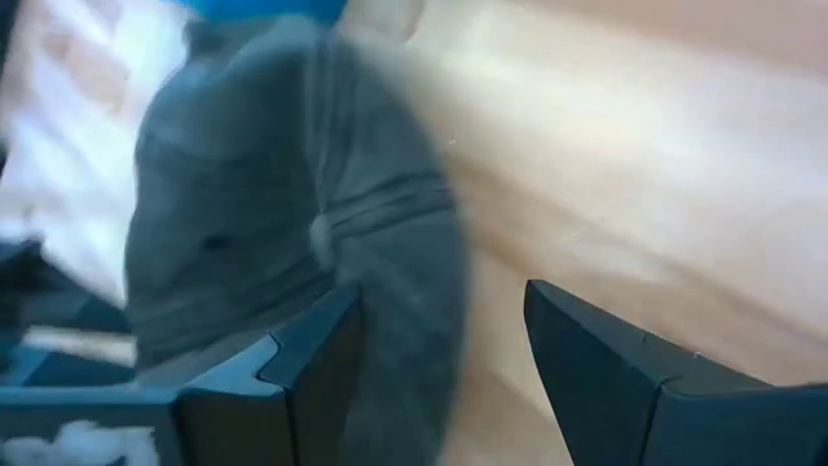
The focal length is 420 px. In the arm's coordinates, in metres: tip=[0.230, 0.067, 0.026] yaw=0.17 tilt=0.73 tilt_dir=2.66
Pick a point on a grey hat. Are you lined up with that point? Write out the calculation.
Grey hat: pixel (298, 199)
Going straight down, the gripper lands at: (518, 294)
Gap right in the image: about -0.084 m
Gap up in the image: about 0.037 m
Image right, in the arm's axes = (cos(yaw), sin(yaw)) = (cos(0.17), sin(0.17)) = (0.986, 0.169)
Image up, in the arm's axes = (-sin(yaw), cos(yaw)) = (-0.169, 0.986)
Move = gap right * image right + gap up * image up = -0.084 * (0.986, 0.169) + 0.037 * (-0.169, 0.986) = (-0.089, 0.022) m
New position = tip + move = (0.230, 0.067) + (-0.089, 0.022) = (0.141, 0.089) m
Distance to move = sqrt((-0.089)^2 + 0.022^2) = 0.092 m
Lined up (within 0.02 m)? 0.092 >= 0.02, so no
